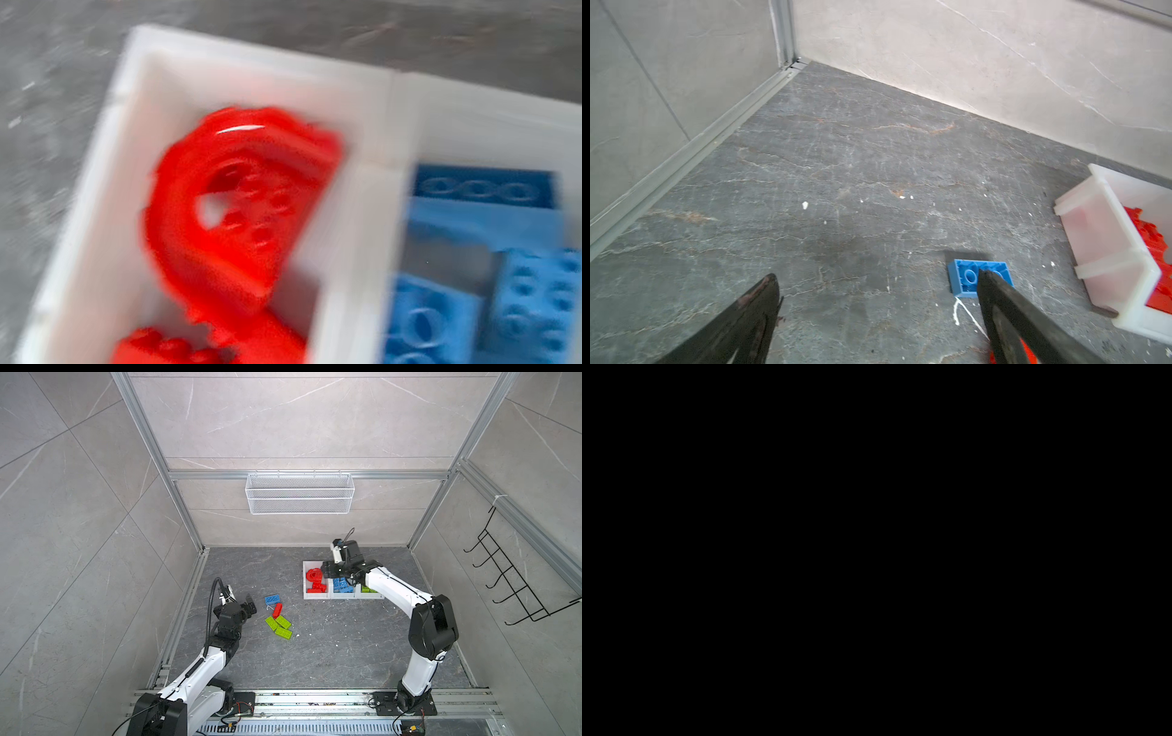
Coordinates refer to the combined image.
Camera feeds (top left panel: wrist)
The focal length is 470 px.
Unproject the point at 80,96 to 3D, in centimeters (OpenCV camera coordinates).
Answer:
(-13.7, -5.3, 29.4)

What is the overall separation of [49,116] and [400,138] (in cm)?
23.0

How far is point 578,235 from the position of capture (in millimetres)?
234

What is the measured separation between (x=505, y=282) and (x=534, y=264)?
14mm

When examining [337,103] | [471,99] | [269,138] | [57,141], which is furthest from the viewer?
[57,141]

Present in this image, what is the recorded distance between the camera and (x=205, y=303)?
0.205 meters

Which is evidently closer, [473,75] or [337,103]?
[337,103]

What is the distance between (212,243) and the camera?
21.0 cm

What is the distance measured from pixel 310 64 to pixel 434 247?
0.357 ft

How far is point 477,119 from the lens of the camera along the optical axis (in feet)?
0.594

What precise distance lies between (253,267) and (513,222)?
0.108 meters

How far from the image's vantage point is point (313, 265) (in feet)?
0.819

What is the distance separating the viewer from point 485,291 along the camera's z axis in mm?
233

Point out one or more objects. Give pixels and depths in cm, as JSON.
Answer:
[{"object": "containers", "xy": [350, 291], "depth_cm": 17.0}]

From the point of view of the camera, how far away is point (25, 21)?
311mm

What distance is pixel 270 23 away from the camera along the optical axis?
0.285 metres

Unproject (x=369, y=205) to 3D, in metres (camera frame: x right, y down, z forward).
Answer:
(0.028, 0.007, 0.175)

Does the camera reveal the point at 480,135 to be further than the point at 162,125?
No
